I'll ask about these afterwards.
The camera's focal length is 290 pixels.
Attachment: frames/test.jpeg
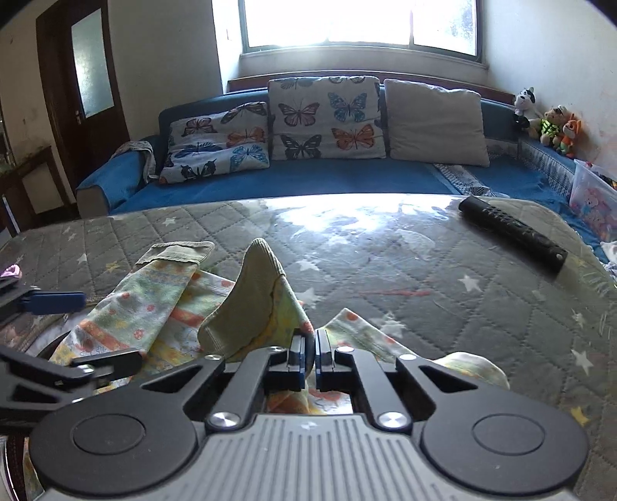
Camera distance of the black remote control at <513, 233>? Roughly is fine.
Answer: 0.28 metres
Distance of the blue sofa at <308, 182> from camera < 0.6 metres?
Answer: no
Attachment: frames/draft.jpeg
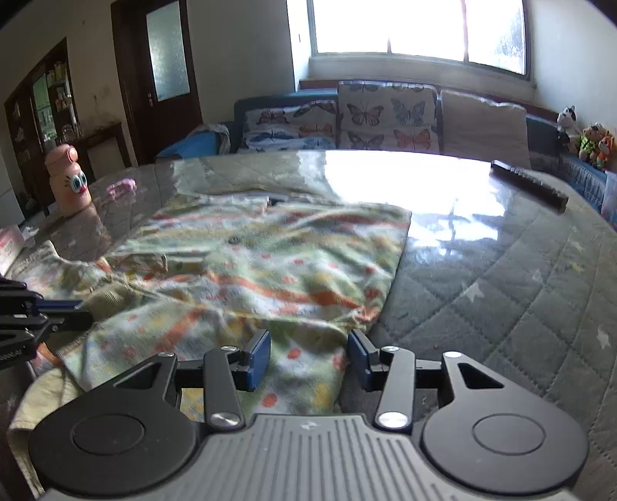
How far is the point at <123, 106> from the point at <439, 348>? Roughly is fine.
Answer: 2.96 metres
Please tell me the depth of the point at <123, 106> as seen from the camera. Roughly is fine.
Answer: 1.94 metres
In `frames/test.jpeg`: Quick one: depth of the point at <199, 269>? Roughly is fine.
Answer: 0.27 metres
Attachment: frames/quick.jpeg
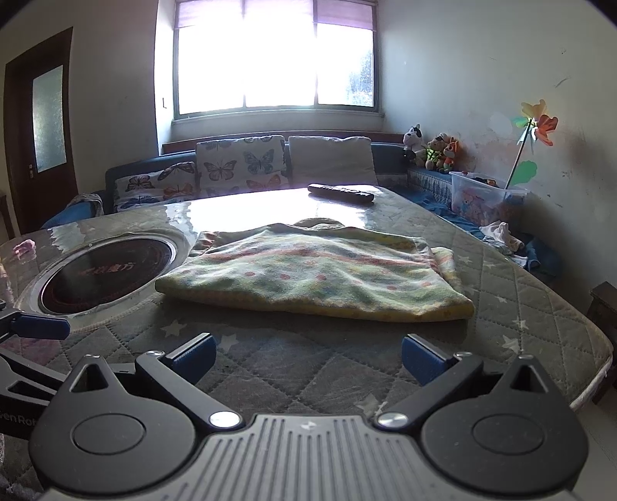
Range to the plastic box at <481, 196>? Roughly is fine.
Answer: 1.27 metres
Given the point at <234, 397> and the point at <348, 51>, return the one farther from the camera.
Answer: the point at <348, 51>
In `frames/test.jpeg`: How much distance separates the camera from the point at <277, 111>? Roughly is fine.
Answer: 1.37 metres
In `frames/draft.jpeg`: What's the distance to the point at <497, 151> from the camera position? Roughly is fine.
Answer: 1.32 metres
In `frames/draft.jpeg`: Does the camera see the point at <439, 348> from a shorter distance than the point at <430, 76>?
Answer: yes
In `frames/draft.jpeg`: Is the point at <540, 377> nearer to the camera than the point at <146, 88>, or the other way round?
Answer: the point at <540, 377>
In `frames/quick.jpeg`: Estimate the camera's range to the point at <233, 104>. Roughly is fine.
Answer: 2.38 metres
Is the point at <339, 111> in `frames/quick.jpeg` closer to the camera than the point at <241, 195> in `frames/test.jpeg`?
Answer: no
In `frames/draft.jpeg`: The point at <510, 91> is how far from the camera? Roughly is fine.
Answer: 1.69 metres
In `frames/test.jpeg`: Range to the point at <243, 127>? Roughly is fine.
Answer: 1.40 metres
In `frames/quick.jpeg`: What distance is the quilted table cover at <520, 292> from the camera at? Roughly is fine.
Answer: 0.27 metres
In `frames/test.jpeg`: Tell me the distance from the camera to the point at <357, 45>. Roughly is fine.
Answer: 1.78 metres
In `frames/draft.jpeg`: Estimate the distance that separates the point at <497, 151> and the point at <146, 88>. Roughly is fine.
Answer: 2.97 metres
